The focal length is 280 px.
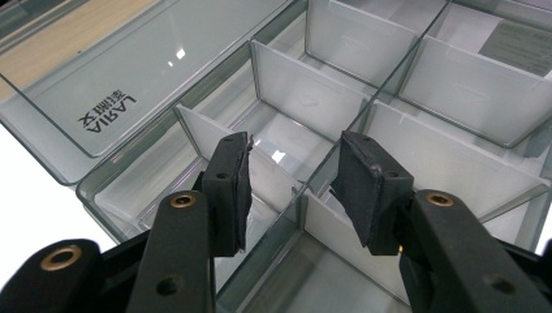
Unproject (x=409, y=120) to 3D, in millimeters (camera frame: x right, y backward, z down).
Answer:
(51, -107, -14)

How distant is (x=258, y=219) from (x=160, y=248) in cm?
8.2

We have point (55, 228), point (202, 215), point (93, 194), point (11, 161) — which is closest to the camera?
point (202, 215)

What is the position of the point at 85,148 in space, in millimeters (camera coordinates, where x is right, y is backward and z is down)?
(-108, -159, -5)

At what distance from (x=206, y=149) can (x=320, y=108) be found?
0.193 ft

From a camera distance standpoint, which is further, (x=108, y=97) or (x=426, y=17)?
(x=426, y=17)

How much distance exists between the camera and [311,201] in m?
0.094

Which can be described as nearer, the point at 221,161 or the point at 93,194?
the point at 221,161

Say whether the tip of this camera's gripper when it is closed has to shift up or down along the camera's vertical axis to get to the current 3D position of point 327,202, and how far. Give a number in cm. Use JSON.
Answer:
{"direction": "down", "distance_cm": 2.0}

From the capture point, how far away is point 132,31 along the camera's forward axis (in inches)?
8.28

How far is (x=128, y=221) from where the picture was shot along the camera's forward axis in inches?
5.31

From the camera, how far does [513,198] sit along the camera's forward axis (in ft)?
0.340

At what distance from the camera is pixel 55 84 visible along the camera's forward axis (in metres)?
0.187

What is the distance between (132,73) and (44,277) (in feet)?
0.559

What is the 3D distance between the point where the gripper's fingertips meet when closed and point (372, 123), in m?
0.037

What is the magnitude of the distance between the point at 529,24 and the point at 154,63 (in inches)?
8.52

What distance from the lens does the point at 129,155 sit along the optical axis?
107 mm

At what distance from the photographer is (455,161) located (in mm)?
108

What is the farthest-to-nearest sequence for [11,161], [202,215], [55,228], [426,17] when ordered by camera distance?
[426,17] > [11,161] > [55,228] > [202,215]

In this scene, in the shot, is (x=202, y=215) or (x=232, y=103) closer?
(x=202, y=215)

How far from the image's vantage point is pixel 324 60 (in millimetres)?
181

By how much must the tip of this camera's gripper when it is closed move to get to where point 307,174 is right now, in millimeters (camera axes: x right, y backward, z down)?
(6, -31, 7)

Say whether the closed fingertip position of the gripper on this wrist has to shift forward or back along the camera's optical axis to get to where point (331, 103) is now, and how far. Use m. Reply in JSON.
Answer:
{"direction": "forward", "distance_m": 0.019}

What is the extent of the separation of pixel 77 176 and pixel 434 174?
0.176 meters

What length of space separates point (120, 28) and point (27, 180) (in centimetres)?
12.7

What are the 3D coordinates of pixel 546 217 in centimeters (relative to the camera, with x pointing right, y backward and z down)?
(8.3, -8.6, 1.9)

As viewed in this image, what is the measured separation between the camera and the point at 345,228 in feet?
0.299
